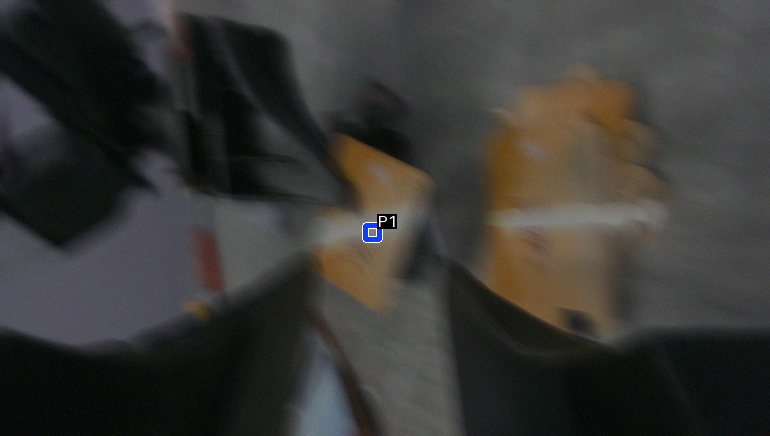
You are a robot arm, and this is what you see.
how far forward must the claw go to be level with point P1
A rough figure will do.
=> 0.04 m
